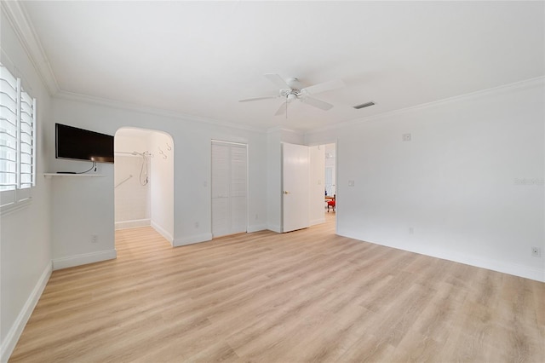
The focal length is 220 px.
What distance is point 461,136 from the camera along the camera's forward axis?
3.47 metres

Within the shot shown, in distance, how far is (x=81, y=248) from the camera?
3.38 metres

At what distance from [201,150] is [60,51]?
2.54 metres

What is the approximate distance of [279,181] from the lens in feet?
17.7

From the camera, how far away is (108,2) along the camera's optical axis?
1.61 meters

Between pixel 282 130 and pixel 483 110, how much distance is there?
357 centimetres

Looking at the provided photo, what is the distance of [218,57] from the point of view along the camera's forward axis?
2.31m

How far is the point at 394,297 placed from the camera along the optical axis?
8.00 feet

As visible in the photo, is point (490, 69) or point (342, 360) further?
point (490, 69)

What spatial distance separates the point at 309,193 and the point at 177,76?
4.22 m

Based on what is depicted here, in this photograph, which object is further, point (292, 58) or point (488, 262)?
point (488, 262)

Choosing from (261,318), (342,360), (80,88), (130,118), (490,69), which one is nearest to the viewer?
(342,360)

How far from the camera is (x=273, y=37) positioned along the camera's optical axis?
6.51 feet

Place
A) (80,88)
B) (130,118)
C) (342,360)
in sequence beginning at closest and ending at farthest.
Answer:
(342,360), (80,88), (130,118)

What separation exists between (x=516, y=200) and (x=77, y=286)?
5.78 m

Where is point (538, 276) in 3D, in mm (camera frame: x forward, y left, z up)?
(2848, -3408, -1216)

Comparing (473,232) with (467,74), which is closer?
(467,74)

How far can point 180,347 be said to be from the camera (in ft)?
5.65

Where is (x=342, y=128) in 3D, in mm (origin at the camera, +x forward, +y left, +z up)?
(5020, -1586, 1202)

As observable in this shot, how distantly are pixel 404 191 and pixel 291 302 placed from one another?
3036 mm

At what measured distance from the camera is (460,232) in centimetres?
349

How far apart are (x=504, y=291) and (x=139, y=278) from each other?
445 cm

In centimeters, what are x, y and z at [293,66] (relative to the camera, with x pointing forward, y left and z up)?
(247, -23, 127)
